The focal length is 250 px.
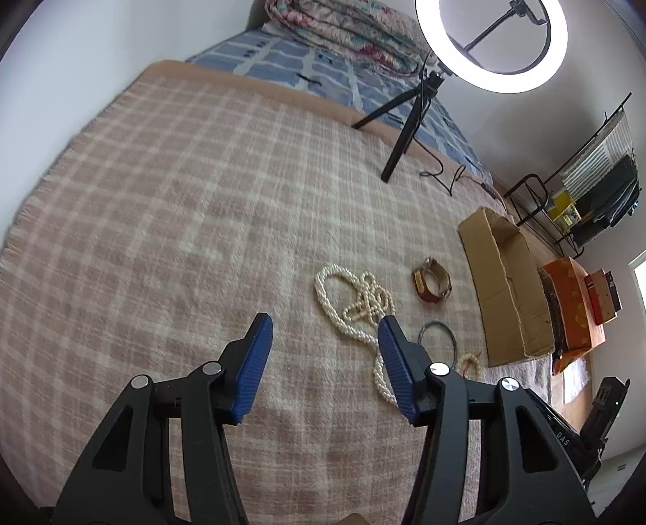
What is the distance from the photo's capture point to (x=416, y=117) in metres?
0.329

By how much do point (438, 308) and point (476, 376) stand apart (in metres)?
0.116

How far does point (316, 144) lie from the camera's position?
0.356m

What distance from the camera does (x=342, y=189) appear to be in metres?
0.329

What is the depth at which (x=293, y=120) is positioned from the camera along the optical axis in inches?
14.37

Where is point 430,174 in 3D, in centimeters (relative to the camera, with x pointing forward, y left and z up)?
(45.2, -21.6, 17.5)

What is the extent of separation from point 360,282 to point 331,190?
0.422ft

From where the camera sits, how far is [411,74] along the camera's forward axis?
844mm

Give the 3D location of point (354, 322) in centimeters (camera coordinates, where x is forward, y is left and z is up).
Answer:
(24.3, -3.1, -5.9)

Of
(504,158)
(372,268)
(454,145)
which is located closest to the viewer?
(372,268)

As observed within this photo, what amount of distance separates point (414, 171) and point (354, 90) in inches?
14.39

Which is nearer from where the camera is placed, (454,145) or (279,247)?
(279,247)

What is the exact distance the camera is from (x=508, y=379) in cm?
6.4

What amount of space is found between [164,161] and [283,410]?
0.286 meters

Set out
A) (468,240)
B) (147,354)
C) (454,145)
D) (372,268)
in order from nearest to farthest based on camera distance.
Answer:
(147,354) < (372,268) < (468,240) < (454,145)

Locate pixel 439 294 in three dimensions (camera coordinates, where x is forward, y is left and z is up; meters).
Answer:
(0.305, -0.153, -0.042)

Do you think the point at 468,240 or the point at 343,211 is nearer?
the point at 343,211

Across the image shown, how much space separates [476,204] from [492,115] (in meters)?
1.520

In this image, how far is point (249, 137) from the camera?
0.306 metres

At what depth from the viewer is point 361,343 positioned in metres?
0.234

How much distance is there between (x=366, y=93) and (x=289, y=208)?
23.10 inches

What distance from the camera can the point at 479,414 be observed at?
0.205 ft
